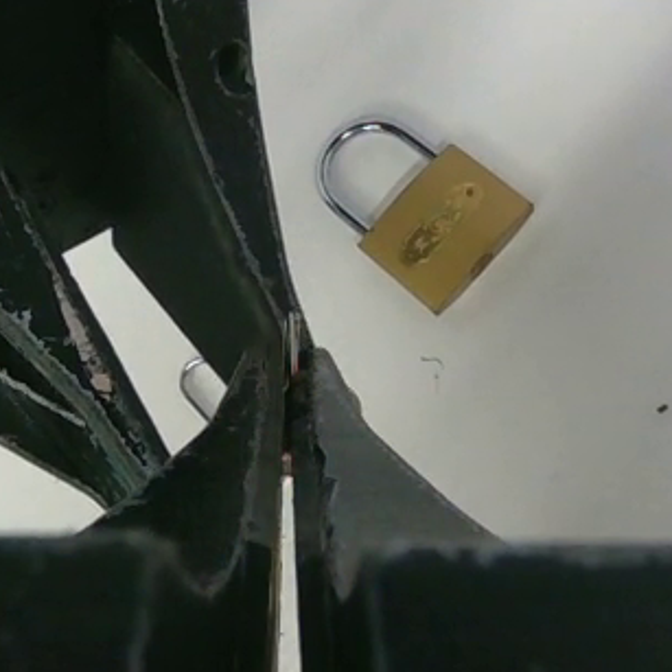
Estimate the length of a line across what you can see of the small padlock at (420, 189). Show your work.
Real size: about 6.6 cm
Endpoints: (365, 253), (457, 148)
Apparent size = sqrt((457 - 365)^2 + (253 - 148)^2) = 140 px
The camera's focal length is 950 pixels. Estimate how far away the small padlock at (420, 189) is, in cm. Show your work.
Distance = focal length * real size / apparent size = 950 * 6.6 / 140 = 44.8 cm
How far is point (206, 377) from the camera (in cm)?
45.9
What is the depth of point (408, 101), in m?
0.48
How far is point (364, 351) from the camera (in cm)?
44.2
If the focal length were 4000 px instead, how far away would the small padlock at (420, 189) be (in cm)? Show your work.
Distance = focal length * real size / apparent size = 4000 * 6.6 / 140 = 188.6 cm
